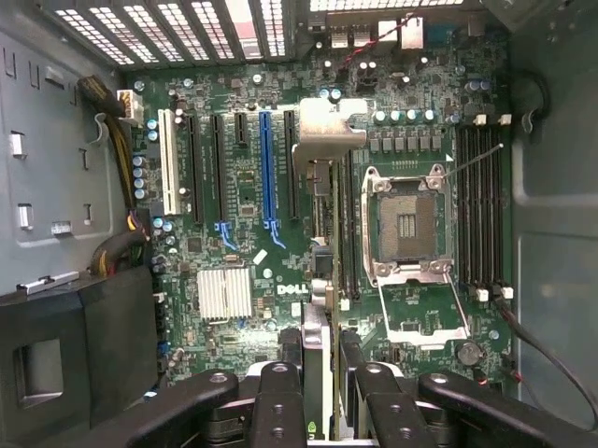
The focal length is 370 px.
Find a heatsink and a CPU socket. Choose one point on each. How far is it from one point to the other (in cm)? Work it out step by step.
Heatsink: at (224, 293), depth ~ 31.5 cm
CPU socket: at (407, 224), depth ~ 31.6 cm
Offset in the image plane ~ 16.8 cm
Depth offset = 31.6 - 31.5 = 0.1 cm
Total distance = sqrt(offset in the image plane**2 + depth offset**2) = sqrt(16.8**2 + 0.1**2) = 16.8 cm
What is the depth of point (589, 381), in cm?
23.9
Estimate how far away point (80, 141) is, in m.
0.255
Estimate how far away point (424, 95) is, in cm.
31.1
